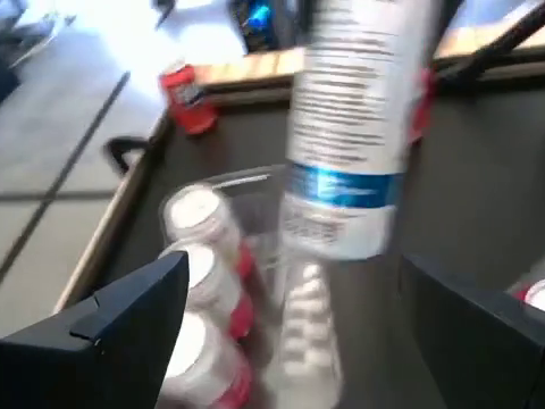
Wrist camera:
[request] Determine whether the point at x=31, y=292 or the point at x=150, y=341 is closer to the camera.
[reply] The point at x=150, y=341
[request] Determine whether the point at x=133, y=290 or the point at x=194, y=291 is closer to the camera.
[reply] The point at x=133, y=290
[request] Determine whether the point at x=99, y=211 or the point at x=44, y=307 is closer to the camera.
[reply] The point at x=44, y=307
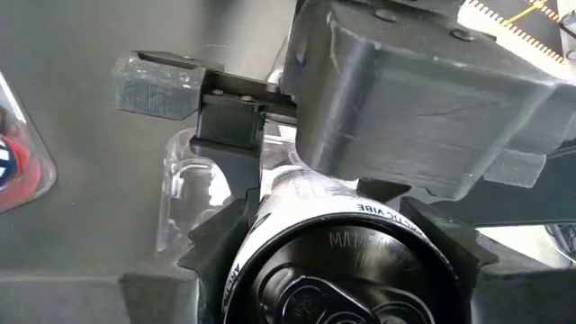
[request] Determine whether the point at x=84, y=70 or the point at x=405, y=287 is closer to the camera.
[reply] The point at x=405, y=287
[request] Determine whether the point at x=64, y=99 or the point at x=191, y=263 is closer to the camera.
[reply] The point at x=191, y=263
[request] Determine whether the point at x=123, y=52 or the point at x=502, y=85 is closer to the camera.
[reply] The point at x=502, y=85
